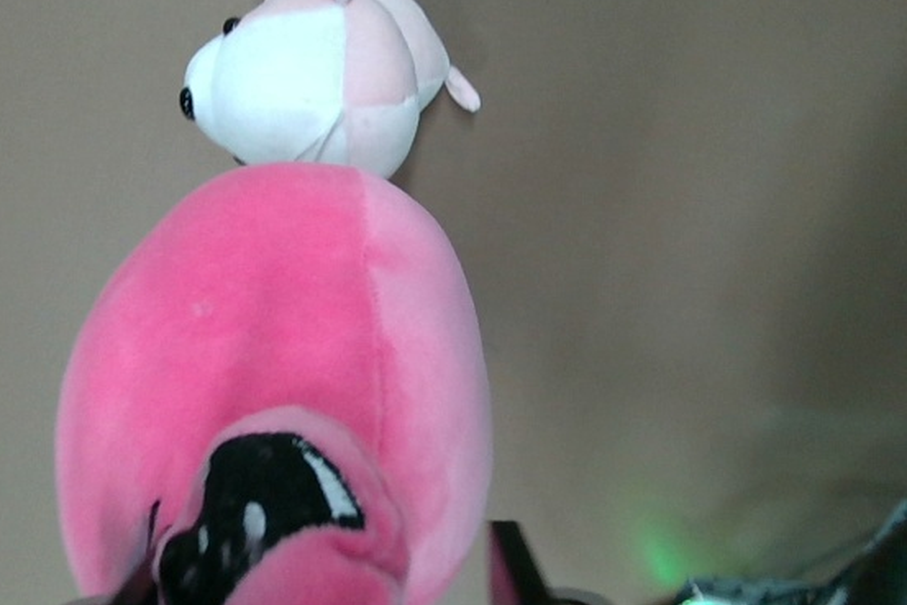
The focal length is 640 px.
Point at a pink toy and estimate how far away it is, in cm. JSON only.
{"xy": [274, 425], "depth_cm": 12.7}
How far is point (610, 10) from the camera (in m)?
0.421
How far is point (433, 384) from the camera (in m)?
0.153
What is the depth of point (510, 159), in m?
0.463
